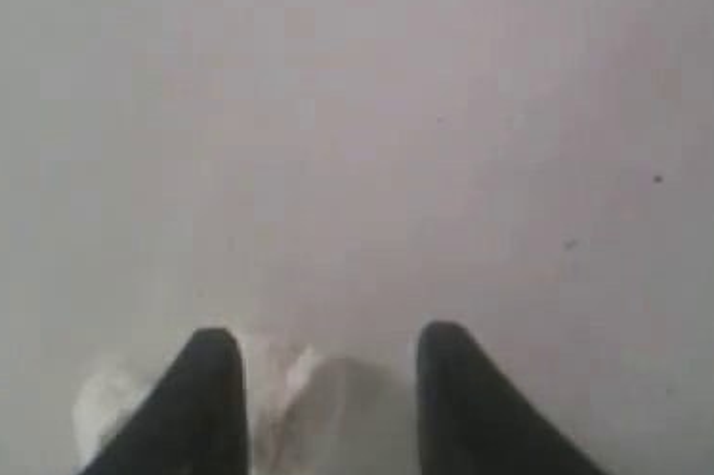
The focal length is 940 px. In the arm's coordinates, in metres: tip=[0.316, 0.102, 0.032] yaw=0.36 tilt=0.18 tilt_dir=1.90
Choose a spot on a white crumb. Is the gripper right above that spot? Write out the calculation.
White crumb: pixel (287, 405)
Where the gripper would land: (320, 352)
Gap right in the image ≈ -0.005 m
Gap up in the image ≈ -0.008 m
Image right, in the arm's axes = (cos(yaw), sin(yaw)) = (cos(0.36), sin(0.36)) = (0.936, 0.352)
Image up, in the arm's axes = (-sin(yaw), cos(yaw)) = (-0.352, 0.936)
Move = gap right · image right + gap up · image up = -0.005 · (0.936, 0.352) + (-0.008) · (-0.352, 0.936) = (-0.002, -0.009) m
New position = tip + move = (0.316, 0.102) + (-0.002, -0.009) = (0.314, 0.093) m
Length of the move = √((-0.002)² + (-0.009)²) = 0.009 m
Lined up (within 0.02 m)? 0.009 < 0.02, so yes
